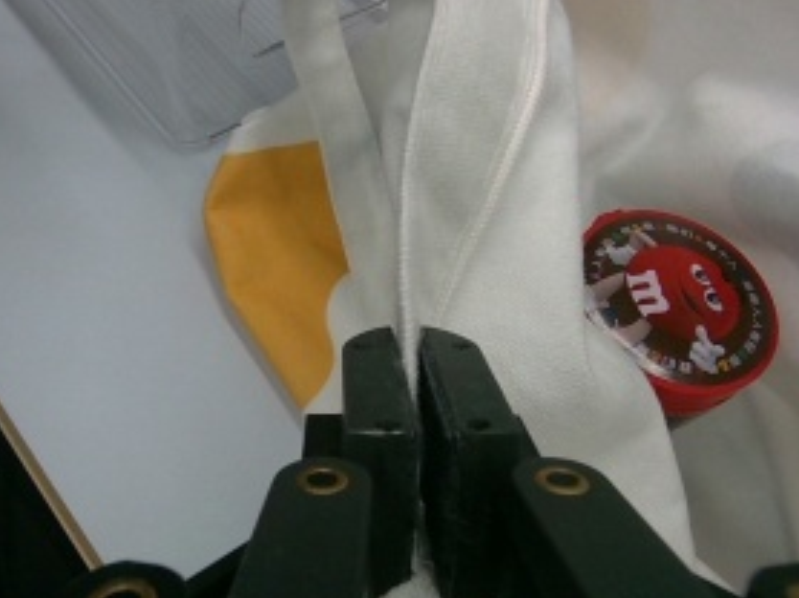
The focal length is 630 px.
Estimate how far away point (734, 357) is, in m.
0.174
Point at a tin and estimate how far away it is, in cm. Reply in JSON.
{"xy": [685, 311], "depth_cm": 17.8}
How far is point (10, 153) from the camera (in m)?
0.274
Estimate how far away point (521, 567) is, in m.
0.071
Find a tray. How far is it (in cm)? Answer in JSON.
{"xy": [176, 67], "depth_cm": 30.8}
